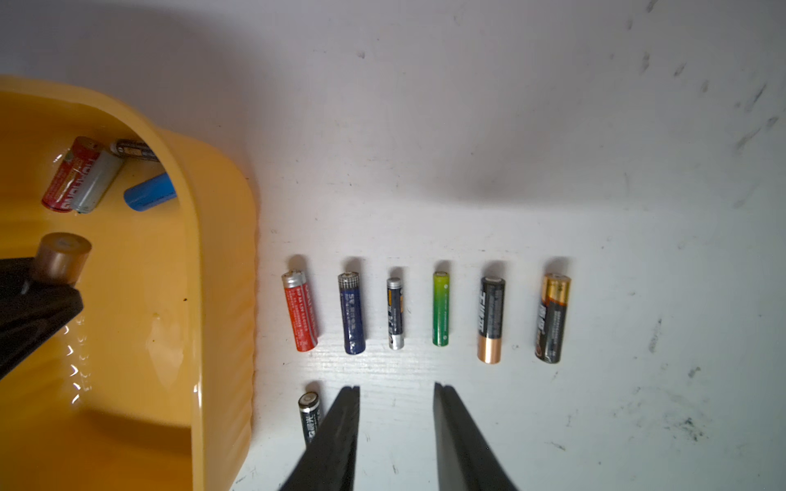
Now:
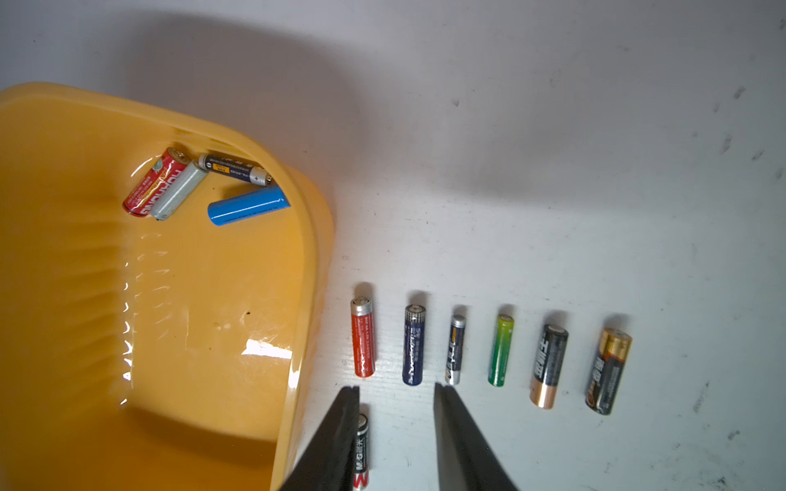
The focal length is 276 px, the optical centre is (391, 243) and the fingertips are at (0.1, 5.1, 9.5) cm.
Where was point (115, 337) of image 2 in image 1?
[56, 340]
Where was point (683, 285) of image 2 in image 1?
[620, 219]
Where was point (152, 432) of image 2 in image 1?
[109, 432]
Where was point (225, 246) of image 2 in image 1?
[149, 232]
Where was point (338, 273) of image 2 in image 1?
[269, 248]
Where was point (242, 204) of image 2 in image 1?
[156, 186]
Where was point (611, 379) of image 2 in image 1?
[554, 325]
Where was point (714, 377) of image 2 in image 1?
[665, 313]
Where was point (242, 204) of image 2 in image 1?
[156, 185]
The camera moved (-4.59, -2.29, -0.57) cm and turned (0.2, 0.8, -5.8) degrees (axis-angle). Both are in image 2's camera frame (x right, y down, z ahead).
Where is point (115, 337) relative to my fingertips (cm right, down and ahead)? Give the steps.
Match in image 1: (56, 340)
Lens distortion: small
Without the rotation = (56, 340) rotated by (-0.2, -0.8, 5.8) degrees = (38, 308)
Shift in x = 38 - 115 = -77 px
Pixels from centre = 38 - 391 = -353 px
Depth = (focal length * move right - pixels from centre * move ahead) / shift = (276 * (-4.59) - (-353) * (-0.57)) / (-77) = (-1266.84 - 201.21) / (-77) = -1468.05 / (-77) = 19.1 cm
Right of the camera: about -19.3 cm
Down from the camera: about 6.1 cm
Offset = (right, down, depth) - fingertips = (-19.3, 6.1, 19.1) - (0.1, 5.1, 9.5) = (-19.4, 1.0, 9.6) cm
Between the fingers? no
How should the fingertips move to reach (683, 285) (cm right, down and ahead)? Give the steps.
Match in image 1: (620, 219)
Lens distortion: small
Without the rotation = (620, 219) rotated by (-0.2, -0.8, 5.8) degrees = (615, 243)
Shift in x = 615 - 683 = -68 px
Pixels from centre = 615 - 391 = 224 px
Depth = (focal length * move right - pixels from centre * move ahead) / shift = (276 * (-4.59) - 224 * (-0.57)) / (-68) = (-1266.84 - (-127.68)) / (-68) = -1139.16 / (-68) = 16.8 cm
Right of the camera: about 17.8 cm
Down from the camera: about 2.4 cm
Offset = (right, down, depth) - fingertips = (17.8, 2.4, 16.8) - (0.1, 5.1, 9.5) = (17.7, -2.7, 7.3) cm
Between the fingers? no
